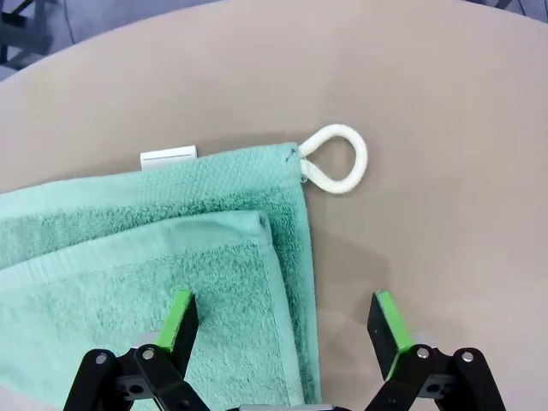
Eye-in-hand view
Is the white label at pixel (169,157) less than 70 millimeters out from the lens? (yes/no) no
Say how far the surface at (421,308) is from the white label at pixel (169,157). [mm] Best guess: 147 millimeters.
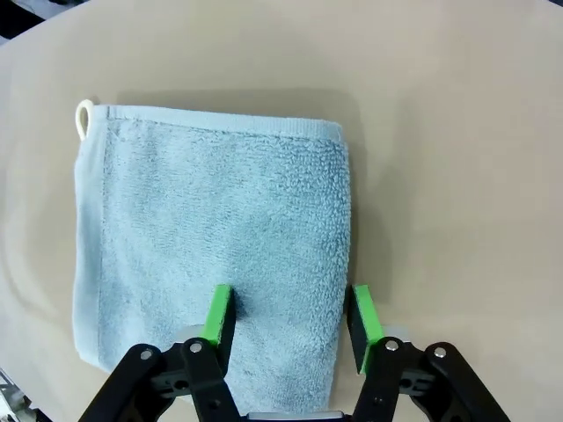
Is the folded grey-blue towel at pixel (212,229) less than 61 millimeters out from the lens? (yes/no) no
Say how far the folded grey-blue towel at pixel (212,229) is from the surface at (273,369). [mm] Best guess: 76 millimeters.
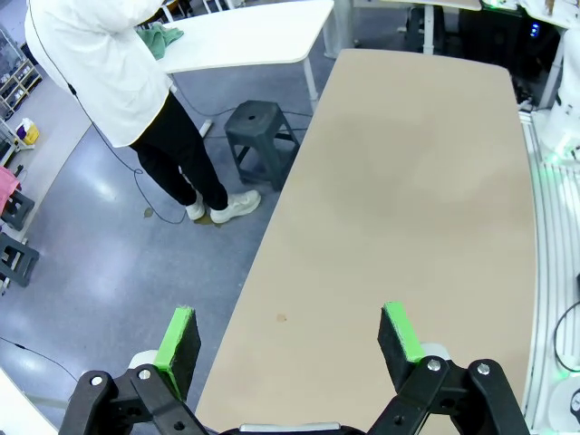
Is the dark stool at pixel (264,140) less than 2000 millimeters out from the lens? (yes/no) yes
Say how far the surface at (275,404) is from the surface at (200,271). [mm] Best guess: 1314 millimeters.
